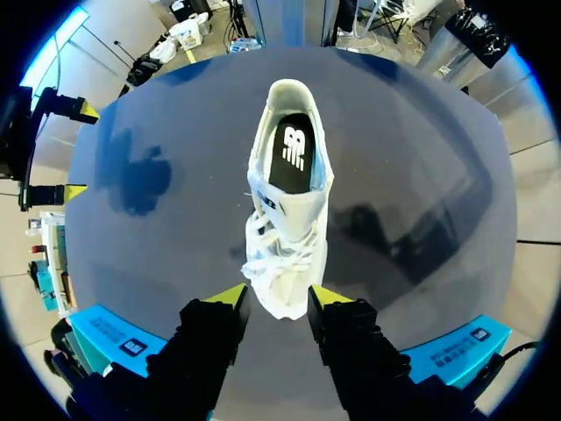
> Find out if the dark insole at pixel x=294, y=153 is farther than 16cm from the camera
(Y/N)
Y
> Find out if pixel x=179, y=76 is farther than 70cm from the camera
(Y/N)
N
> Find out if pixel x=373, y=132 is farther than 50cm from the camera
(Y/N)
N
> Find out if pixel x=404, y=312 is farther than 12cm from the camera
(Y/N)
Y
